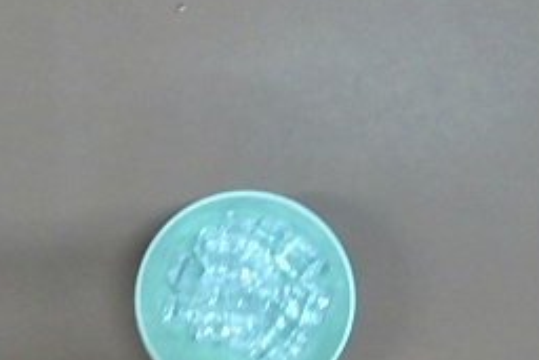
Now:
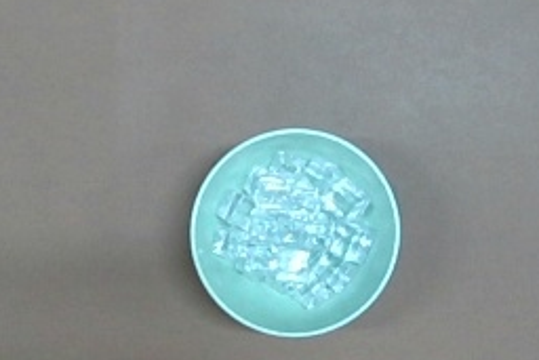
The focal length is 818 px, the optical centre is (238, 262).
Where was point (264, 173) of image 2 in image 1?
[213, 235]
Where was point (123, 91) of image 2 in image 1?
[64, 152]
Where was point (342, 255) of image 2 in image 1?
[298, 317]
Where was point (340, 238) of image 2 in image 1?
[295, 299]
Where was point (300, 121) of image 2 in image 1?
[249, 178]
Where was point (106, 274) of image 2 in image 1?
[55, 342]
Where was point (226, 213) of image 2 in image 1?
[175, 278]
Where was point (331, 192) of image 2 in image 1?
[284, 252]
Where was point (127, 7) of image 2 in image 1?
[65, 64]
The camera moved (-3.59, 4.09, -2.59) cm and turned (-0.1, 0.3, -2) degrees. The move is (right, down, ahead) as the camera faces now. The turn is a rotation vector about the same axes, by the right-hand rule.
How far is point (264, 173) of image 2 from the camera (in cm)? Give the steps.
In image 1: (213, 235)
Lens distortion: small
Corrected for the turn = (213, 235) rotated by (0.1, -0.3, 2) degrees = (210, 233)
Disparity in y = 233 - 173 = 60 px
Pixels from centre = 233 - 262 = -29 px
Depth = (focal length · move down - pixels from centre · move ahead) / disparity = (818 · 4.09 - (-29) · (-2.59)) / 60 = (3345.62 - 75.11) / 60 = 3270.51 / 60 = 54.5 cm
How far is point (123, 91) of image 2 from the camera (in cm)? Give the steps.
In image 1: (64, 152)
Lens distortion: small
Corrected for the turn = (64, 152) rotated by (0.1, -0.3, 2) degrees = (63, 144)
Disparity in x = 63 - 123 = -60 px
Pixels from centre = 63 - 238 = -175 px
Depth = (focal length · move right - pixels from centre · move ahead) / disparity = (818 · (-3.59) - (-175) · (-2.59)) / (-60) = (-2936.62 - 453.25) / (-60) = -3389.87 / (-60) = 56.5 cm
